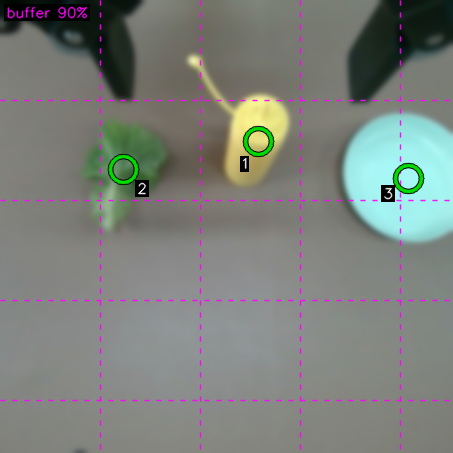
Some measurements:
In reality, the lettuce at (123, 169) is 137 millimetres wide.
